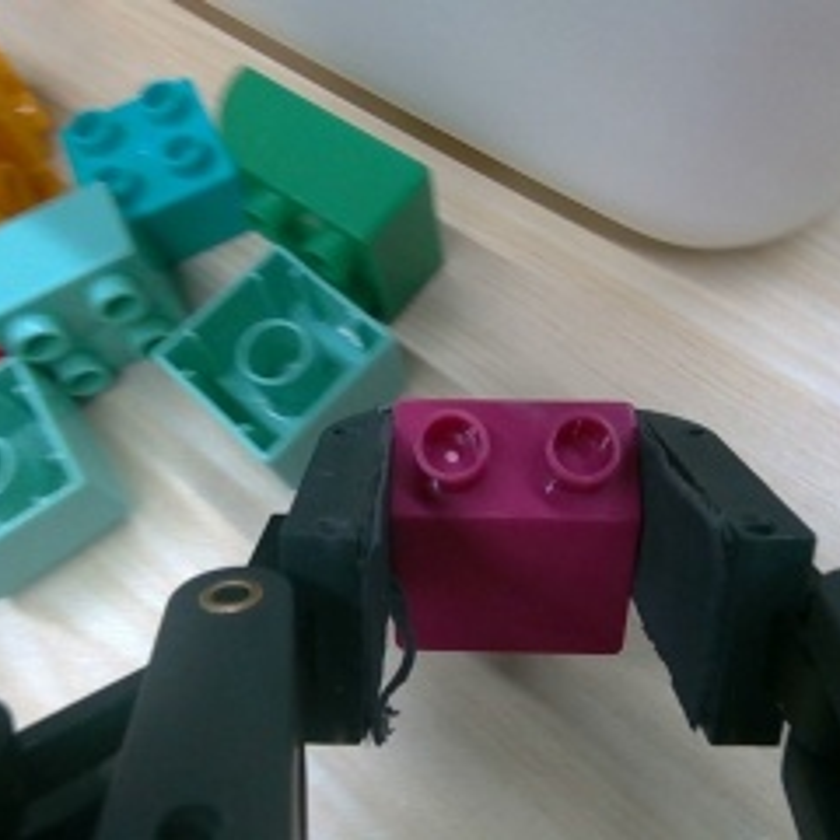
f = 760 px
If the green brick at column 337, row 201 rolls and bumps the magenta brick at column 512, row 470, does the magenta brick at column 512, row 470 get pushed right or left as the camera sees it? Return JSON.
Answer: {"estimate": "right"}
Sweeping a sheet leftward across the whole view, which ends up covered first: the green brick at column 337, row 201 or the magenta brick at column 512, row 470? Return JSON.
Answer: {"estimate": "the magenta brick"}
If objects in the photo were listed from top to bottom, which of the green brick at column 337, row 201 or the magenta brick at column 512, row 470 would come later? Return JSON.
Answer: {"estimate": "the magenta brick"}
